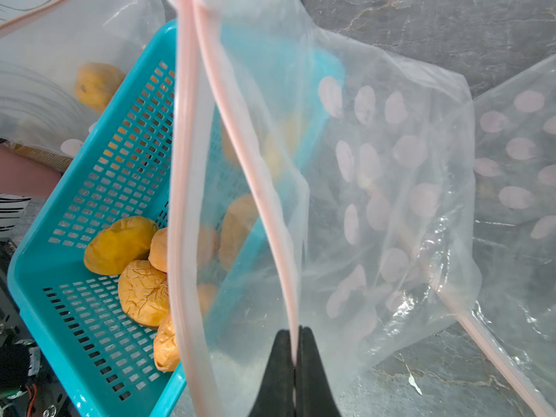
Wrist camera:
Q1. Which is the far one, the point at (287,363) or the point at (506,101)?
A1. the point at (506,101)

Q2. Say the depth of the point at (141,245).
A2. 31.3 centimetres

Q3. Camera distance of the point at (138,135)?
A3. 32.2 centimetres

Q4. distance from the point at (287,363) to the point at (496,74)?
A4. 35.3 centimetres

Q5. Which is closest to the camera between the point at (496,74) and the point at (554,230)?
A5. the point at (554,230)

